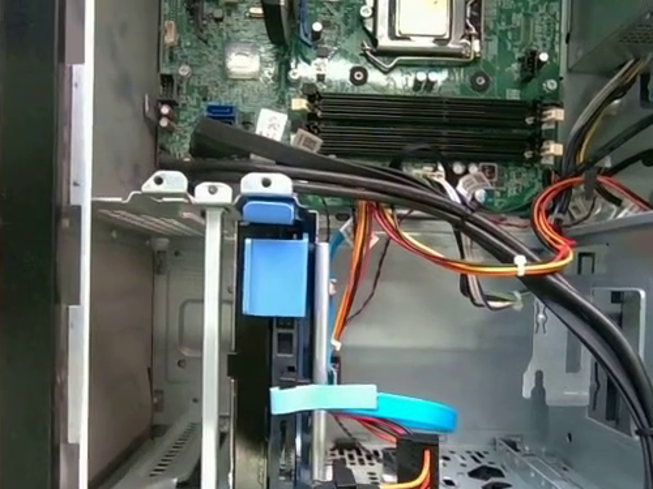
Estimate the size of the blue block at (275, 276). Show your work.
Real size ≈ 2.5 cm
Edge pixels: (274, 315), (276, 240)
Size in the image = √((276 - 274)² + (315 - 240)²) = 75 px
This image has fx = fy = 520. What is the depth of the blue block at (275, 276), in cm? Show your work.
Depth = focal length × real size / size in the image = 520 × 2.5 / 75 = 17.3 cm
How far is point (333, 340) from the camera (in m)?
0.258
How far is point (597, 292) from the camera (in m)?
0.277
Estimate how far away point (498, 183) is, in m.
0.317
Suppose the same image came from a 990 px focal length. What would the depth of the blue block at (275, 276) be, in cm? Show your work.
Depth = focal length × real size / size in the image = 990 × 2.5 / 75 = 33.0 cm
